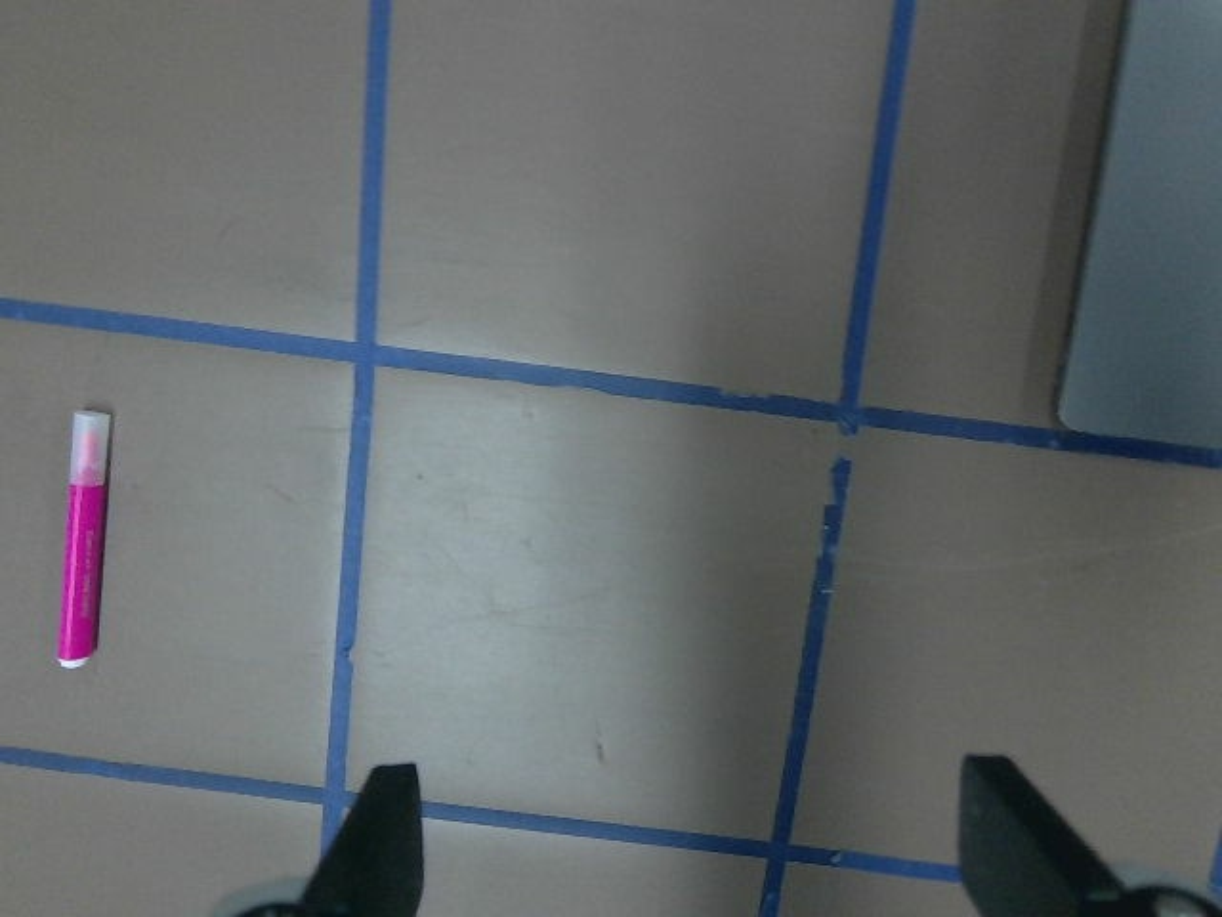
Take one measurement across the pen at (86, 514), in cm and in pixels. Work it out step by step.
Actual span: about 13.4 cm
Edges: (76, 666), (93, 411)
Apparent span = sqrt((93 - 76)^2 + (666 - 411)^2) = 256 px
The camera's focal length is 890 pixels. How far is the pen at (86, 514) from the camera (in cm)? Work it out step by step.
Distance from the camera = focal length * actual span / apparent span = 890 * 13.4 / 256 = 46.6 cm
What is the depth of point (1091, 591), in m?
0.457
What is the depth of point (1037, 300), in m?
0.432
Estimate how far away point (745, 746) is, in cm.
47.3
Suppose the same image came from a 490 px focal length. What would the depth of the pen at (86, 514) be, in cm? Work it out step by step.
Distance from the camera = focal length * actual span / apparent span = 490 * 13.4 / 256 = 25.6 cm
